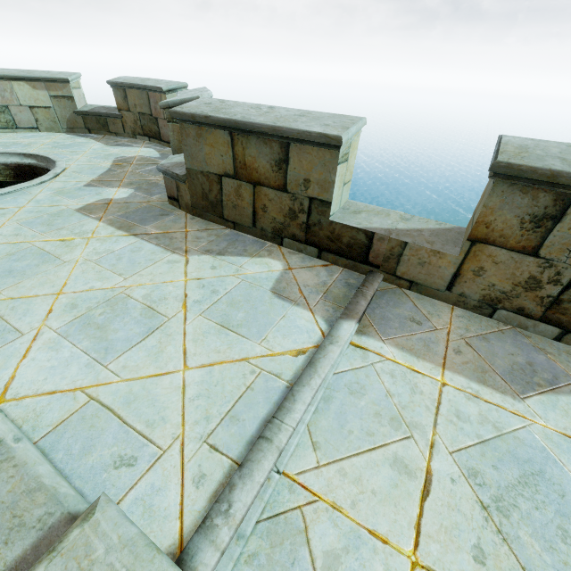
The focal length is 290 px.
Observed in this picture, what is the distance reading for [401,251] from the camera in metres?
3.11

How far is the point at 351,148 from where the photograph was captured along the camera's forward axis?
3.16 m

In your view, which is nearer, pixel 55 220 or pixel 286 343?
pixel 286 343

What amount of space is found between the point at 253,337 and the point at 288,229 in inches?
66.8

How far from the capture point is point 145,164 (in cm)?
669

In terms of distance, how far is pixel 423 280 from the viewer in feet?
10.3

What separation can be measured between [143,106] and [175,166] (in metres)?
5.33

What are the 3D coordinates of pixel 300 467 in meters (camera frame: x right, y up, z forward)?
(0.09, -1.12, 1.77)

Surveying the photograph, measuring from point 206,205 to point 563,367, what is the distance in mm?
4488

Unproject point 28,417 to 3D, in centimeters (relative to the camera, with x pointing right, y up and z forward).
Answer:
(-173, -89, 192)

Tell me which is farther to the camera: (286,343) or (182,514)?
(286,343)

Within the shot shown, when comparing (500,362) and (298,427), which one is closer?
(298,427)

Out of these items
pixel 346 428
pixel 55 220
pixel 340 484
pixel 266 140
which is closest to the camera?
pixel 340 484

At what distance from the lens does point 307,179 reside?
3.26 meters

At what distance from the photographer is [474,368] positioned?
2449 millimetres

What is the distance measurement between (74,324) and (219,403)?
1625mm

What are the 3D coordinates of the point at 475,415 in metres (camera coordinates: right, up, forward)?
(1.40, -0.96, 2.10)

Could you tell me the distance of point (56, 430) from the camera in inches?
73.4

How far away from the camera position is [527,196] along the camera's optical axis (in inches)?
91.7

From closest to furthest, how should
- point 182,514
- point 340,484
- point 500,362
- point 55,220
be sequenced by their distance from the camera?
point 182,514, point 340,484, point 500,362, point 55,220

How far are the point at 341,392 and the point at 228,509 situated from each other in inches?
42.1

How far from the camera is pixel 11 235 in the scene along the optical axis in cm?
381

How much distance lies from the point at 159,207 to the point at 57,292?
7.56 ft
